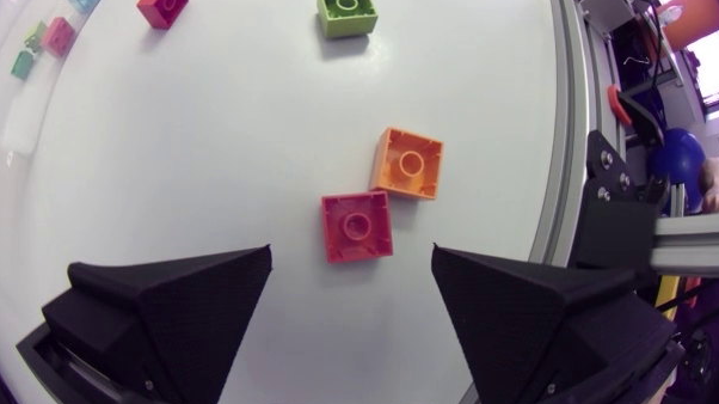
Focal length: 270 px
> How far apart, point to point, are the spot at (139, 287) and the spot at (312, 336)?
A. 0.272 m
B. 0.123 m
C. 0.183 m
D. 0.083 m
B
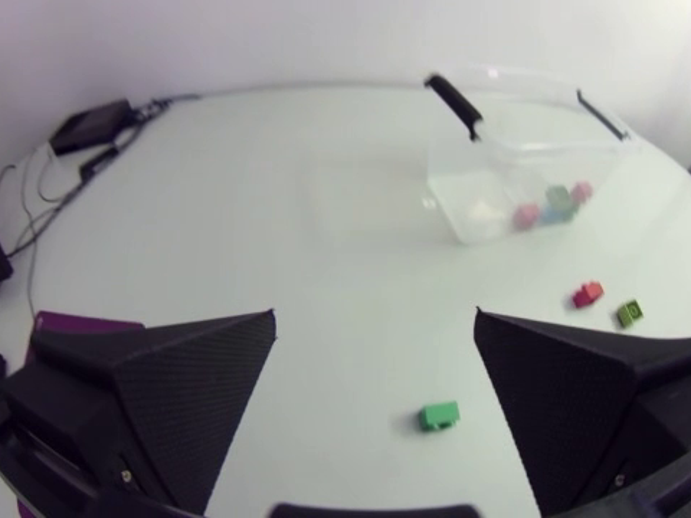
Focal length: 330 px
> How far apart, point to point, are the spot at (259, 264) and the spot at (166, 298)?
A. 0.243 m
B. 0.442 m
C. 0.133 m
C
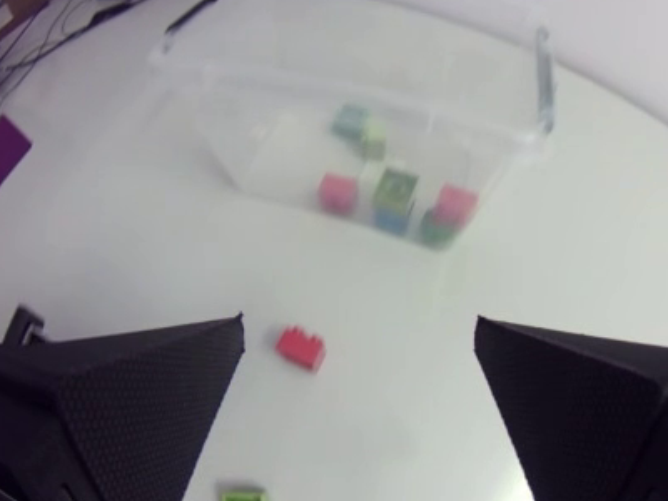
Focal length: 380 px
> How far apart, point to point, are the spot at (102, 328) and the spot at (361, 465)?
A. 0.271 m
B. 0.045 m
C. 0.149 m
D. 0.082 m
A
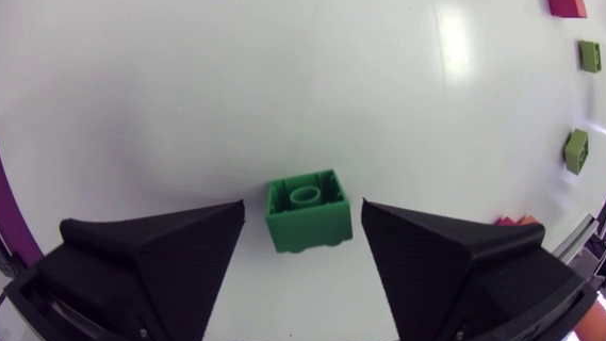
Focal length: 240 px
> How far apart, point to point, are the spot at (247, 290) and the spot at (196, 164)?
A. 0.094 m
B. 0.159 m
A
